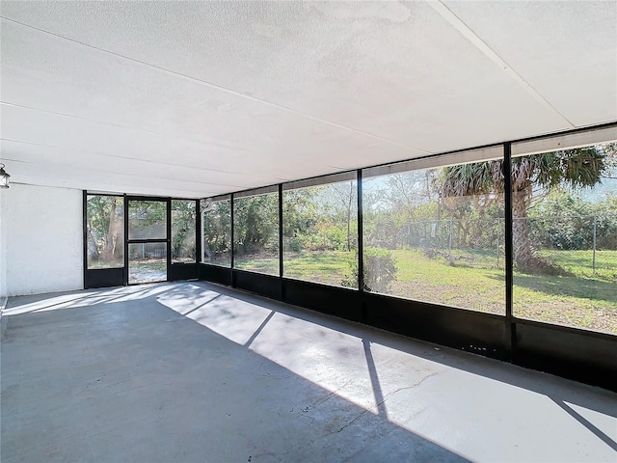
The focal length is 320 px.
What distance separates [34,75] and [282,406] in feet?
9.14

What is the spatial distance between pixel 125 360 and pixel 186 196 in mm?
5680

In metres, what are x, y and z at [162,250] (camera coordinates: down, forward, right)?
(0.50, 8.58, -3.89)

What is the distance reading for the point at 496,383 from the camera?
9.55 feet

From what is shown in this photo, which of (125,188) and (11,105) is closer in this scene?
(11,105)

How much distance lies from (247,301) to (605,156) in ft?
19.9

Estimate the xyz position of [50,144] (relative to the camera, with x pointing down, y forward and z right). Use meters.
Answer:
(-0.91, 3.38, -2.70)

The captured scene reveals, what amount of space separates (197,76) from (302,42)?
28.6 inches

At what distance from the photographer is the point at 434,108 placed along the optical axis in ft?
8.06

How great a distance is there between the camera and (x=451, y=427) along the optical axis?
226 centimetres

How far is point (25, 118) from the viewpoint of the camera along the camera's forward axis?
102 inches

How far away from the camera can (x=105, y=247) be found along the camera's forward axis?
25.5ft

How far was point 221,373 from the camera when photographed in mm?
3162

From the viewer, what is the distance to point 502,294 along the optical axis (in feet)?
16.7

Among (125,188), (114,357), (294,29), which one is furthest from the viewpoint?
(125,188)

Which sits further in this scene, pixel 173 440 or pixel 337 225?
pixel 337 225

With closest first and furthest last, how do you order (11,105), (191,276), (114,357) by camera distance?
(11,105), (114,357), (191,276)

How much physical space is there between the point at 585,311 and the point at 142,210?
9.10m

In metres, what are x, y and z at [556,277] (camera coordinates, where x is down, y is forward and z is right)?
(0.68, 4.76, 3.67)

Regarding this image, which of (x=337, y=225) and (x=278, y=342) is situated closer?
(x=278, y=342)

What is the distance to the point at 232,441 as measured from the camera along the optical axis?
7.03 feet

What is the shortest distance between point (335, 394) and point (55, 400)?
233 centimetres

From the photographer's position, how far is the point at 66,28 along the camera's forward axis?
4.76 ft
